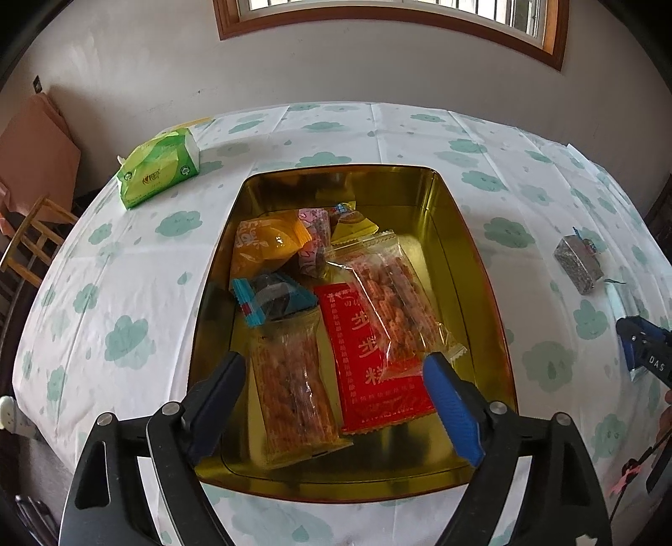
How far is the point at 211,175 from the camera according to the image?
31.1 cm

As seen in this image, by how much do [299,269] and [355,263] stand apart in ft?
0.167

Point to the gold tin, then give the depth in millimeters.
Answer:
(466, 252), 165 millimeters

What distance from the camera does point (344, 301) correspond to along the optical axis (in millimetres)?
180

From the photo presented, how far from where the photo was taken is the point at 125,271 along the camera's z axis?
230 mm

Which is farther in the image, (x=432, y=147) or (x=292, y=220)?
(x=432, y=147)

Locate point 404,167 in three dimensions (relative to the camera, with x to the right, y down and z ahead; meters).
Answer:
(0.062, -0.104, 0.206)

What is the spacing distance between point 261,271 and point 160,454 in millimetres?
149

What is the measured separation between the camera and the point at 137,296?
0.210 meters

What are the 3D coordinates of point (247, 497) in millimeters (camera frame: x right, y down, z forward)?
(-57, 139, 120)

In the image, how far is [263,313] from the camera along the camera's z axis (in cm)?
15.9

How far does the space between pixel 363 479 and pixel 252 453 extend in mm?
73

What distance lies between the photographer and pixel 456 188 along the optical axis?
26.6cm

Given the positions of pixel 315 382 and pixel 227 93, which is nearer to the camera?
pixel 315 382

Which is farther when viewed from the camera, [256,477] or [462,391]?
[256,477]

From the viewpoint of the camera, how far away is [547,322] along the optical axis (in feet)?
0.560

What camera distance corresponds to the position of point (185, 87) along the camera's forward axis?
858 millimetres

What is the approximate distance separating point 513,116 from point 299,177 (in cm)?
125.8
